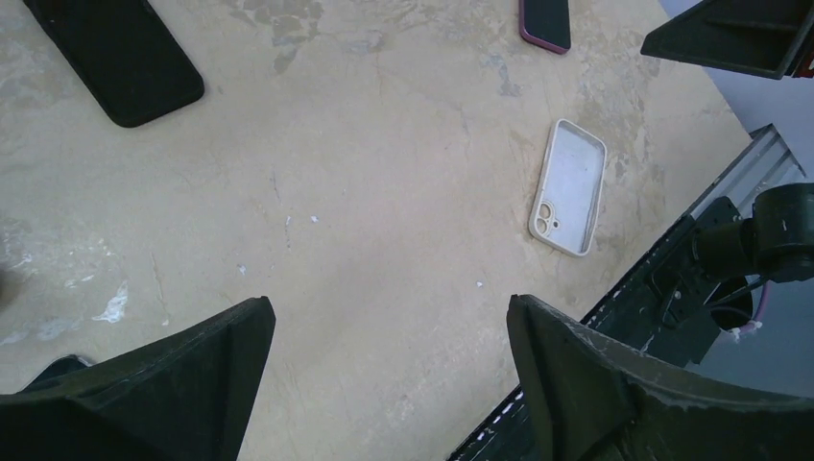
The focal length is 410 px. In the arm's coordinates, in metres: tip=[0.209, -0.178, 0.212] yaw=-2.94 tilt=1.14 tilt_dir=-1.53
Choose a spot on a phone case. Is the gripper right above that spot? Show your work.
Phone case: at (119, 58)
Going straight down, the gripper lands at: (318, 332)
Gap right in the picture: about -0.170 m
Gap up in the picture: about 0.206 m
Picture right, in the arm's axes = (cos(yaw), sin(yaw)) = (cos(-2.94), sin(-2.94)) = (-0.980, -0.200)
Picture up, in the arm's axes = (-sin(yaw), cos(yaw)) = (0.200, -0.980)
Move = gap right * picture right + gap up * picture up = -0.170 * (-0.980, -0.200) + 0.206 * (0.200, -0.980) = (0.208, -0.168) m
Goal = tip + move = (0.209, -0.178) + (0.208, -0.168) = (0.417, -0.346) m
Length of the move = sqrt(0.208^2 + (-0.168)^2) = 0.267 m
Lined up (within 0.02 m)? 0.267 >= 0.02, so no
